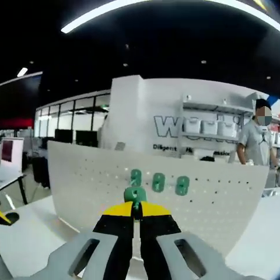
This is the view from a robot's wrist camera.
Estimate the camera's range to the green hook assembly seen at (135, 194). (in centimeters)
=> 12.4cm
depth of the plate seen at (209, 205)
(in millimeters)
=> 213mm
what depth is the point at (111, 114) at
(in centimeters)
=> 284.8cm
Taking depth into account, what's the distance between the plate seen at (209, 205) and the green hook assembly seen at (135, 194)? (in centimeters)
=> 20.1cm
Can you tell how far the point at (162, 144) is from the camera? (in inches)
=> 107.9in
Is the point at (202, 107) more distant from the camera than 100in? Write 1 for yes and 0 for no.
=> 0
